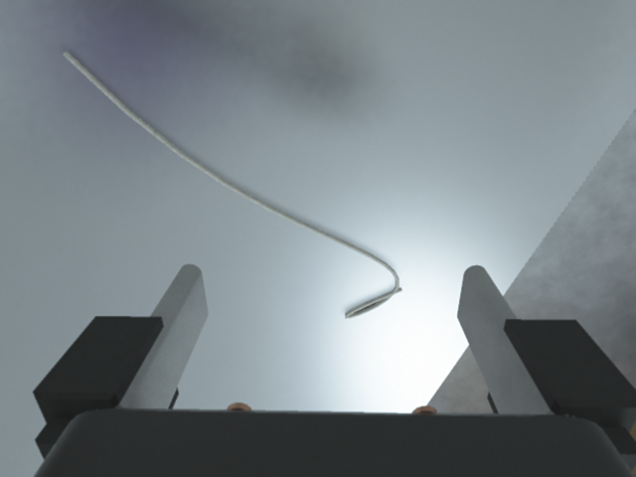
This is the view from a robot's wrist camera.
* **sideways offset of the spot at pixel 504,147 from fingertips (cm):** 14 right
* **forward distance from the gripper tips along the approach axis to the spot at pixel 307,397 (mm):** 230
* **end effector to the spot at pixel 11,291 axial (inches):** 9
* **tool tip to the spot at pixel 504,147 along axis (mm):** 230
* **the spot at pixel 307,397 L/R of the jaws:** left
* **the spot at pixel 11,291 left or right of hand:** left
